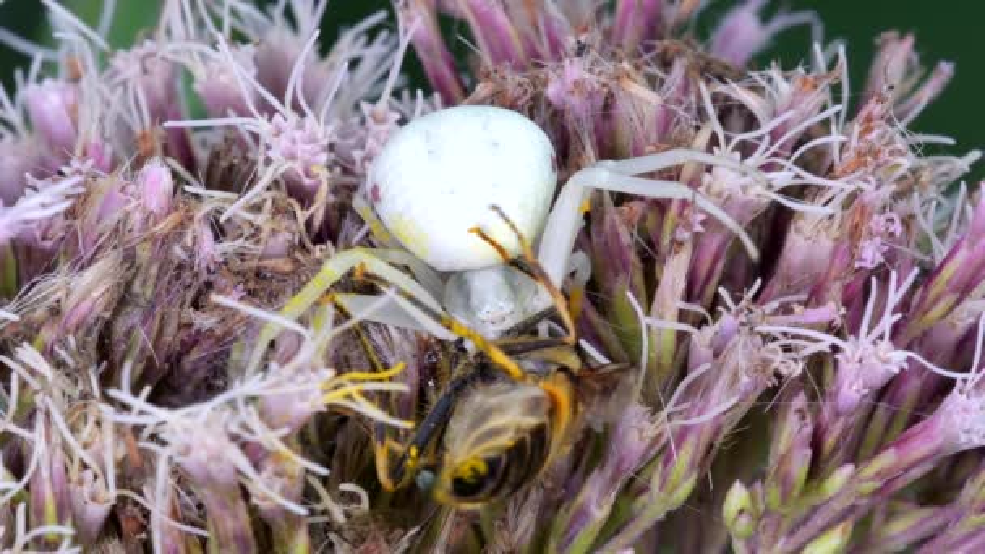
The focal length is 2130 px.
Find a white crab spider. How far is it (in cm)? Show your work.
Pixel: (460, 203)
Edge pixels: (261, 334), (752, 169)
Size in pixels = √((752 - 261)² + (334 - 169)²) = 518 px
Physical size ≈ 2.1 cm
Depth = focal length × physical size / size in pixels = 2130 × 2.1 / 518 = 8.6 cm
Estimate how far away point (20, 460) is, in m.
0.086
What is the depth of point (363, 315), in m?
0.084
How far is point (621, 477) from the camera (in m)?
0.086
